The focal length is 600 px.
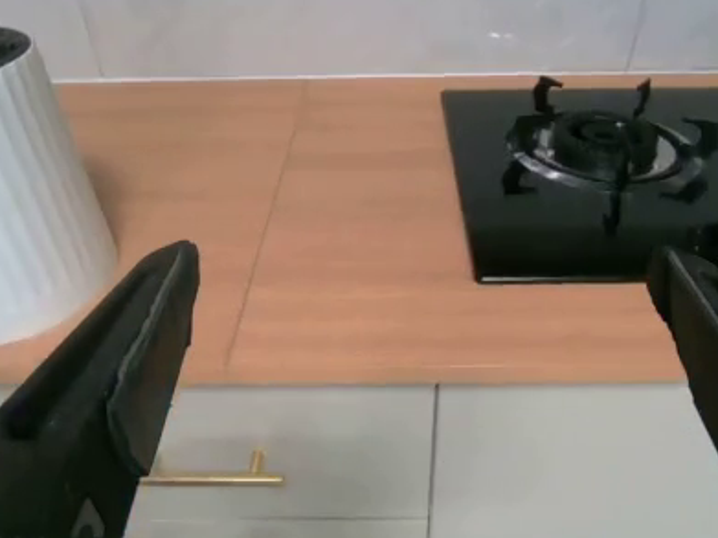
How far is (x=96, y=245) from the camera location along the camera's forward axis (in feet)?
1.692

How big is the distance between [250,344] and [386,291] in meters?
0.121

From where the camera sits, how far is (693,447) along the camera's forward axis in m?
0.544

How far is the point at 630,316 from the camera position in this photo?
47.4 centimetres

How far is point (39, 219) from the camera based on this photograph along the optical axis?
455 millimetres

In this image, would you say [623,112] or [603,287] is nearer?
[603,287]

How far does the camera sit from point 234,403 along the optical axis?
0.509 m

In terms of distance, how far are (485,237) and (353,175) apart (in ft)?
0.585

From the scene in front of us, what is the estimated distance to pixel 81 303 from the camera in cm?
50.7

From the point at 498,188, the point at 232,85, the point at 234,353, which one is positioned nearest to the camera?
the point at 234,353

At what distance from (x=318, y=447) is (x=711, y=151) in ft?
1.828

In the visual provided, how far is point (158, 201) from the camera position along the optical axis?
2.076ft

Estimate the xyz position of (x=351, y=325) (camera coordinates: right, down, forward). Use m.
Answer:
(-0.006, 0.045, 0.472)

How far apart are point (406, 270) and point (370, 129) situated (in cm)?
29.2

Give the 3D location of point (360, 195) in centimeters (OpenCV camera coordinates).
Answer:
(0.2, -7.6, 62.5)

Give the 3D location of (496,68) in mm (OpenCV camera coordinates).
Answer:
(215, -312, 923)

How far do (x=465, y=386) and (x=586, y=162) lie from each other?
0.317 m

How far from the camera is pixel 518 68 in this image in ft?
3.026

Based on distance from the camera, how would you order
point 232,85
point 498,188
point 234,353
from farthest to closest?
point 232,85
point 498,188
point 234,353

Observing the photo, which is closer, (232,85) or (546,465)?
(546,465)

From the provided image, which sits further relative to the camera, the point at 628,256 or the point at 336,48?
the point at 336,48

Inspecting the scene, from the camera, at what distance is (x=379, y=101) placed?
2.696ft

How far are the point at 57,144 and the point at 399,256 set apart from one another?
0.947 ft
